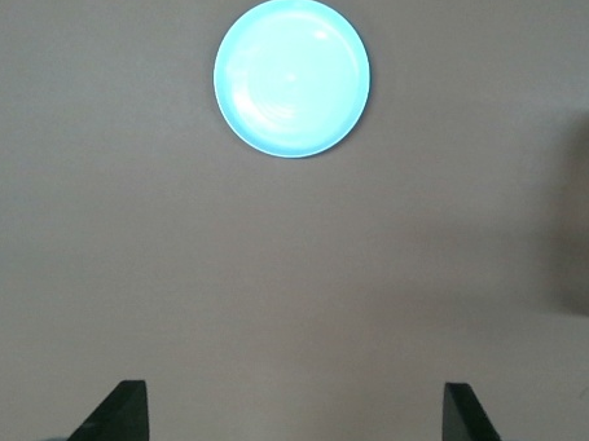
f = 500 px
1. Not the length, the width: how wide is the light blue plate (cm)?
18.6
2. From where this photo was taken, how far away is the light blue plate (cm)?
60.7
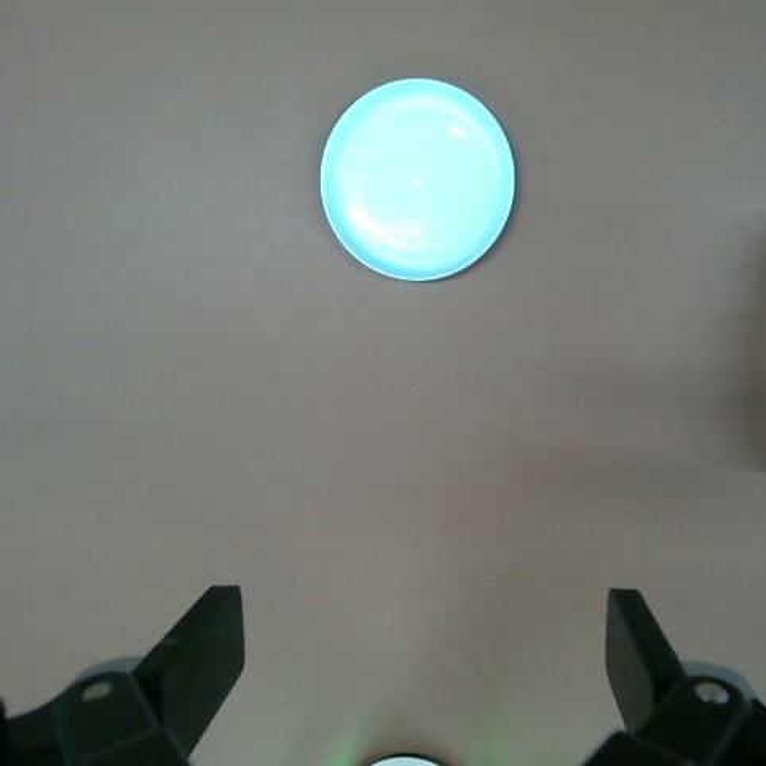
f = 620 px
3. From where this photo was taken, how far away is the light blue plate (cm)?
59.7
